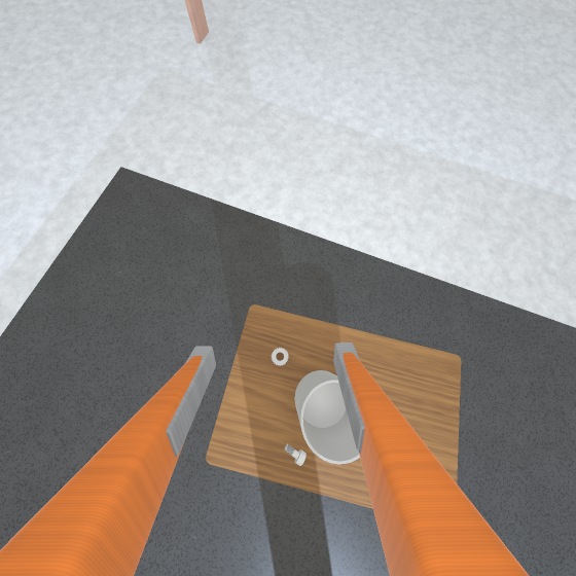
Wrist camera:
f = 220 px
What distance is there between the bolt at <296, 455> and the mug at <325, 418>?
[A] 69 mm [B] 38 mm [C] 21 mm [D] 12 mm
[A]
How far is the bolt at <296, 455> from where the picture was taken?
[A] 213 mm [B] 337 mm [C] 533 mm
[B]
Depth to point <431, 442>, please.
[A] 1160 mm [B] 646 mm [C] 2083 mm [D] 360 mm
[D]
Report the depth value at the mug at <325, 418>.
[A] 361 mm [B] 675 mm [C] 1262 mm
[A]
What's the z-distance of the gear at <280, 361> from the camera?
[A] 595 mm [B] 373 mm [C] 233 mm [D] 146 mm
[B]
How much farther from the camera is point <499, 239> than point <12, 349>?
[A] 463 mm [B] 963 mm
[B]
